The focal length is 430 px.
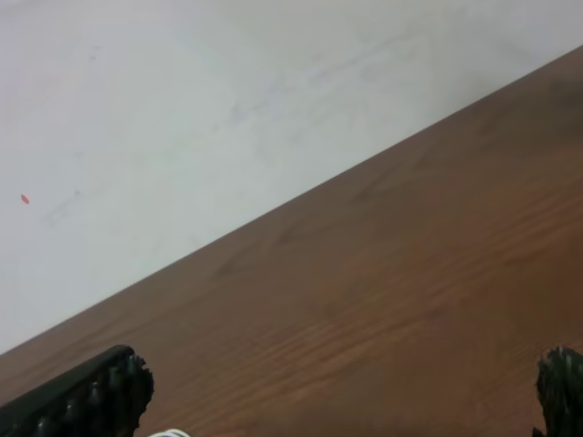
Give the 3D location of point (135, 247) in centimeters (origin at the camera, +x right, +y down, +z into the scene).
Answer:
(-21.1, 4.0, 61.9)

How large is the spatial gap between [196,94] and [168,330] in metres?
0.29

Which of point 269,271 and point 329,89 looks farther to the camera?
point 329,89

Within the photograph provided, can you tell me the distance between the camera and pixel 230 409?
0.34 metres

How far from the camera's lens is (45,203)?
1.882 ft

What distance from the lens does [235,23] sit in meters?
0.55

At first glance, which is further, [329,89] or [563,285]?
[329,89]

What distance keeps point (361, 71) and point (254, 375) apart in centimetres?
43.4

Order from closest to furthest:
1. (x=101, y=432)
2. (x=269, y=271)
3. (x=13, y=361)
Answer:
1. (x=101, y=432)
2. (x=269, y=271)
3. (x=13, y=361)

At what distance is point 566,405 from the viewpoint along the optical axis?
81 millimetres

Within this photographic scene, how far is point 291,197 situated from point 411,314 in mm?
338

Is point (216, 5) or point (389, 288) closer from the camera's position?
point (389, 288)

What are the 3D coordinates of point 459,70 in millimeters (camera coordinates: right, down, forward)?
(258, -228, 634)

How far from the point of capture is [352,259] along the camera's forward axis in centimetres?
44.3

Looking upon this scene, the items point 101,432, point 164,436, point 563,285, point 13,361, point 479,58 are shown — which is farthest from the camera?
point 479,58

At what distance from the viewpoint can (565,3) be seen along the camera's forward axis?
63.5 cm

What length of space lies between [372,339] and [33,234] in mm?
467

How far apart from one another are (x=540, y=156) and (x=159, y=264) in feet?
1.69

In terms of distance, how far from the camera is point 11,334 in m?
0.62

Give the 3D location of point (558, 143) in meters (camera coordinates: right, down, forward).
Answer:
(0.300, -0.085, 0.449)

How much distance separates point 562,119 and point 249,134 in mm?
403

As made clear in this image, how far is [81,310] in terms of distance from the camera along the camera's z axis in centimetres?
63.3

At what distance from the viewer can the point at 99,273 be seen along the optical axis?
62.0cm
